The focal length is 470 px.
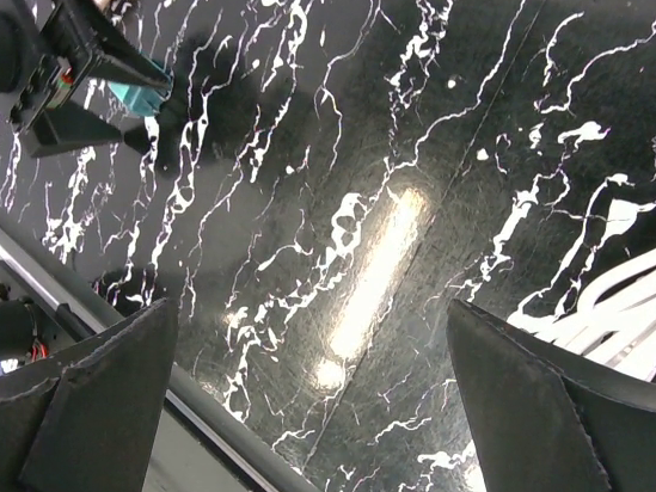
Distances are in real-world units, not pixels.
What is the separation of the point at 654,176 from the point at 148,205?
14.69 inches

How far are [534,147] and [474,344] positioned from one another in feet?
0.594

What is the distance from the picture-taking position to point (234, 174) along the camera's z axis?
370mm

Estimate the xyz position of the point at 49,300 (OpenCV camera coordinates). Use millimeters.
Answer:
(-300, 59, 493)

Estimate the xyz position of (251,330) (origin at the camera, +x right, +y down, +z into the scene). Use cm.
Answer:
(-5.9, 6.5, 36.2)

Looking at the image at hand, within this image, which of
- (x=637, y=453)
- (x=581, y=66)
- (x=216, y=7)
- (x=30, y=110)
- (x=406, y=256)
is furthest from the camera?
(x=216, y=7)

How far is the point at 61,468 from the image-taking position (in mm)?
80

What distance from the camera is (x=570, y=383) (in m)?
0.081

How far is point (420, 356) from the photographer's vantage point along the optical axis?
0.297 meters

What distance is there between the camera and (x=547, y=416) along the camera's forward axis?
86 mm

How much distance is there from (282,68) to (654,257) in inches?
10.41

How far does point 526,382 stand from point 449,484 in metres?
0.232

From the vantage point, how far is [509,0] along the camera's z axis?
0.272 m

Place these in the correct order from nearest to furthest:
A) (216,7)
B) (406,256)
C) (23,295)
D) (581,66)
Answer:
(581,66), (406,256), (216,7), (23,295)

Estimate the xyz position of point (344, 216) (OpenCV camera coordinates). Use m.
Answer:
(0.011, -0.020, 0.323)

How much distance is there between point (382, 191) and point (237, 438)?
0.753 ft

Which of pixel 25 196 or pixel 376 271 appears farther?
pixel 25 196

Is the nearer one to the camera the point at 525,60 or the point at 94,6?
the point at 525,60

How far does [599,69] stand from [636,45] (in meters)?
0.019

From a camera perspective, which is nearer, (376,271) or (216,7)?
(376,271)

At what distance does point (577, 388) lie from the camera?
0.078 m

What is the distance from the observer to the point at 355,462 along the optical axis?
320 millimetres

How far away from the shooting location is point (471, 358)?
0.126 meters
